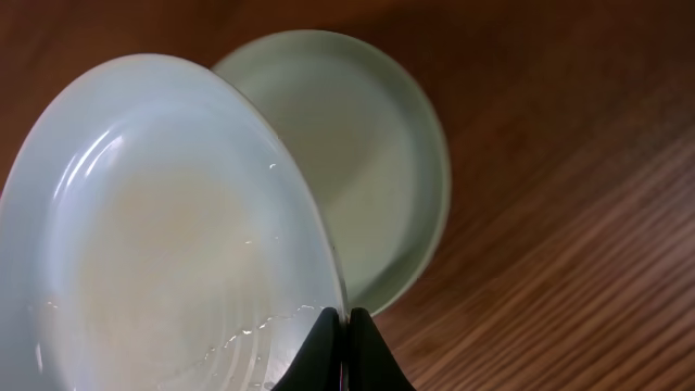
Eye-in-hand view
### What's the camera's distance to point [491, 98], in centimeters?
Point [491, 98] sits about 19.9 centimeters away.

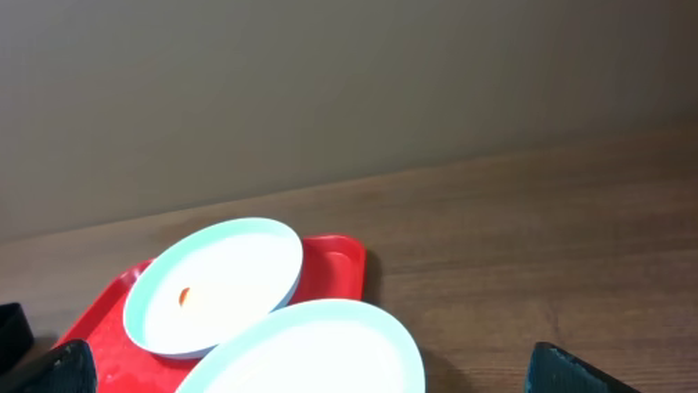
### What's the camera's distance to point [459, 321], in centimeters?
Point [459, 321] sits about 35.2 centimeters away.

